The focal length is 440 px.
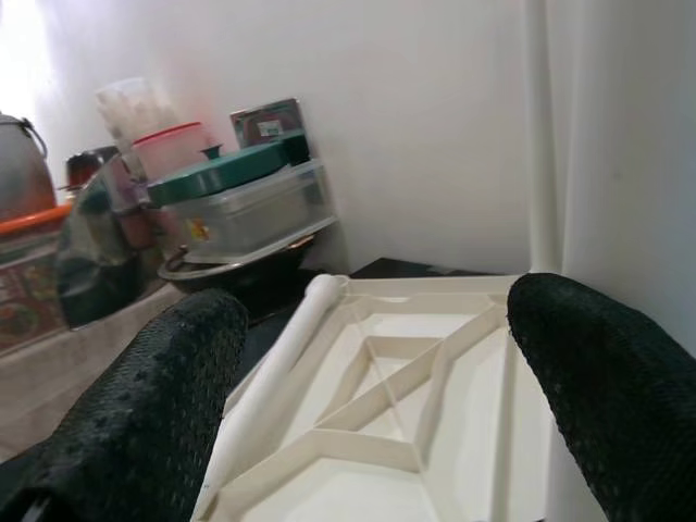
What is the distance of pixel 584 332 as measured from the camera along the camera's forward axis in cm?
7.6

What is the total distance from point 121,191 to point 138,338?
103.9cm

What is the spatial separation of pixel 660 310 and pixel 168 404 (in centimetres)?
9.2

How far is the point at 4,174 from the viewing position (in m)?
0.89

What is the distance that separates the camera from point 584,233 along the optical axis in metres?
0.10

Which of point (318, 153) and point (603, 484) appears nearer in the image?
point (603, 484)

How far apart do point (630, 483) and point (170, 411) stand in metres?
0.07

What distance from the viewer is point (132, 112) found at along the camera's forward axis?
3.479ft

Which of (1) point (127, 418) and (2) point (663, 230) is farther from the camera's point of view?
(2) point (663, 230)

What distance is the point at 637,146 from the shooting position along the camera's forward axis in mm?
89

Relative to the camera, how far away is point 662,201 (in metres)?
0.09

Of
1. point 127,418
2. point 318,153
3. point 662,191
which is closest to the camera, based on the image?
point 127,418

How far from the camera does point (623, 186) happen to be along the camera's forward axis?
0.305 ft

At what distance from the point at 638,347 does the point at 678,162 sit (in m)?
0.04

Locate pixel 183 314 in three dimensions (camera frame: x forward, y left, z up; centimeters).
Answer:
(8.1, 3.1, -1.0)

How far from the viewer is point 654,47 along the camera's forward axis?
77 millimetres

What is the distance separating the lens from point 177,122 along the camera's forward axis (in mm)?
1084

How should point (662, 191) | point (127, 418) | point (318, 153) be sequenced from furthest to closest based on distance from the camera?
point (318, 153)
point (662, 191)
point (127, 418)

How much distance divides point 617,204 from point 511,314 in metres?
0.03

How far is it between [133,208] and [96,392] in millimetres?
1048

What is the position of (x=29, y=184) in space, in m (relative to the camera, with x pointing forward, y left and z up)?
(0.916, 0.673, 0.163)

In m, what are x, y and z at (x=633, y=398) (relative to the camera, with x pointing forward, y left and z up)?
(0.065, -0.041, -0.020)

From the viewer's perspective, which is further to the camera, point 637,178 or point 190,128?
point 190,128
